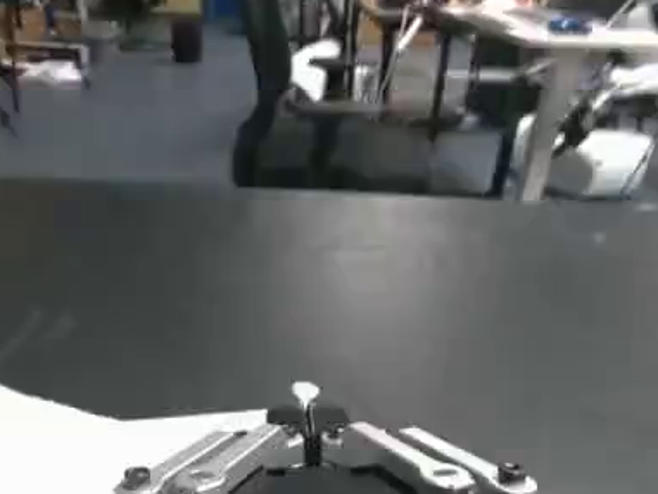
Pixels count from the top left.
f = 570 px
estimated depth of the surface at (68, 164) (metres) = 2.79
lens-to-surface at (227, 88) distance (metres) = 4.32
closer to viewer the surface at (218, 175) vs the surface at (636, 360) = surface at (636, 360)
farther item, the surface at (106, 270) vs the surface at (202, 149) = surface at (202, 149)
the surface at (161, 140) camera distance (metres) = 3.22
